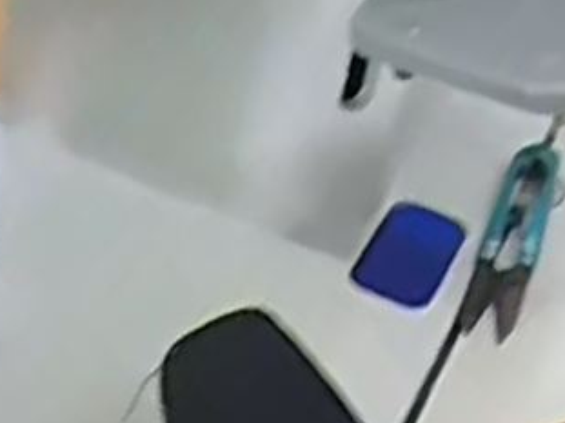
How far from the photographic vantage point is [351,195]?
1.446 ft

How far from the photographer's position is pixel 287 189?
1.389 ft

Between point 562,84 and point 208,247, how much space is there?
0.418ft

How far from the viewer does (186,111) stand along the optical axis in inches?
16.06

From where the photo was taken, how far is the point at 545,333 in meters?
0.410

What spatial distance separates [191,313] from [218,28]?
0.283 feet

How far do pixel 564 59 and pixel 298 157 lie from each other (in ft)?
0.317

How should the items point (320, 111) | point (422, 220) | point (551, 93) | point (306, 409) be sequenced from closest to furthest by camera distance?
point (306, 409) < point (551, 93) < point (320, 111) < point (422, 220)

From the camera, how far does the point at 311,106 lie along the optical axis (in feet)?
1.327

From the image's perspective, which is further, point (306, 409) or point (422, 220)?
point (422, 220)

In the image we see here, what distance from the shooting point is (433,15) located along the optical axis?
0.370 metres

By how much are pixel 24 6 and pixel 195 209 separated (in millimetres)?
82

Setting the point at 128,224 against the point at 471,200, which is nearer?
the point at 128,224

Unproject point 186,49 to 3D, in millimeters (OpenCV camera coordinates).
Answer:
(-28, -48, 396)

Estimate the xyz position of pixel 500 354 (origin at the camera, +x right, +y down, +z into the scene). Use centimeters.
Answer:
(6.8, 4.5, 40.2)

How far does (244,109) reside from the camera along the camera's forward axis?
1.331 ft

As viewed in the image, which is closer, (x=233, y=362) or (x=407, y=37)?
(x=233, y=362)

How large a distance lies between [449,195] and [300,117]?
3.22 inches

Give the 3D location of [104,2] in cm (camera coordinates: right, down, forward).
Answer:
(-5.2, -6.2, 39.5)

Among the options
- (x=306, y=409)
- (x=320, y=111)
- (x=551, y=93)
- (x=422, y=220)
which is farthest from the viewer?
(x=422, y=220)

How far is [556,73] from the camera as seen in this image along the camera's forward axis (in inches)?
14.04

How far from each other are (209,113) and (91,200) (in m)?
0.049

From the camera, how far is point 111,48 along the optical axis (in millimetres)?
401
